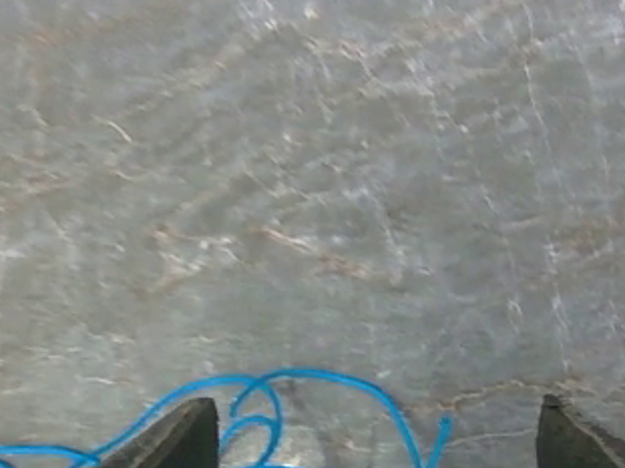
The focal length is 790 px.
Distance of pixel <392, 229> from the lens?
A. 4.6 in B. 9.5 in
B
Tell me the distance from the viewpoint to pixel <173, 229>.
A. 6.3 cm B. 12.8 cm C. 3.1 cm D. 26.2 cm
D
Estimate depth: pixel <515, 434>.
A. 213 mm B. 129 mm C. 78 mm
A
